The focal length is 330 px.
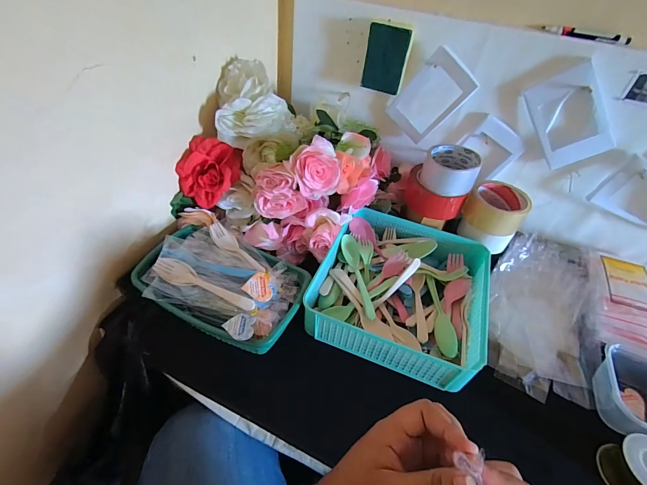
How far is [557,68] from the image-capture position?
19.25 inches

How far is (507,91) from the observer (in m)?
0.540

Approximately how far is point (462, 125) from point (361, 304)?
371mm

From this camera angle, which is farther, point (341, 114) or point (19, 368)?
point (341, 114)

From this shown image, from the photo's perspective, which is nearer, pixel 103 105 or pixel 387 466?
pixel 387 466

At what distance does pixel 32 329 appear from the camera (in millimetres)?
396

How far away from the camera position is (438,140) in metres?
0.611

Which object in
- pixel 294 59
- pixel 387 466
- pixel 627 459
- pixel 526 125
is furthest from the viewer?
pixel 294 59

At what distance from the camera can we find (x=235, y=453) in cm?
44.7

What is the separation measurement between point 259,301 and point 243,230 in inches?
6.23

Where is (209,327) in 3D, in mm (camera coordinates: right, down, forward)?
(-163, 122, 473)

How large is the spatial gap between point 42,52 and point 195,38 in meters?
0.199

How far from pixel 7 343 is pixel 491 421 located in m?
0.708

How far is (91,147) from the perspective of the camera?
15.57 inches

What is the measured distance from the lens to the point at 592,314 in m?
0.524

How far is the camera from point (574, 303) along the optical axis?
21.61 inches

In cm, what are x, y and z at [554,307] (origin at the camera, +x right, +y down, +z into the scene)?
(39.4, 11.0, 56.3)

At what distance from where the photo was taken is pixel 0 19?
29.0 cm

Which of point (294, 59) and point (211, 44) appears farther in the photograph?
point (294, 59)

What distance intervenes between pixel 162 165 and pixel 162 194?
0.156ft

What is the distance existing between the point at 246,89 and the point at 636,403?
2.403 ft

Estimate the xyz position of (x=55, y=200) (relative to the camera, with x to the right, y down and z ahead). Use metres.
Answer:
(-0.308, -0.048, 0.380)

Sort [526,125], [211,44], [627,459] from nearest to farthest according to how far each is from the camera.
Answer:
[627,459] → [211,44] → [526,125]
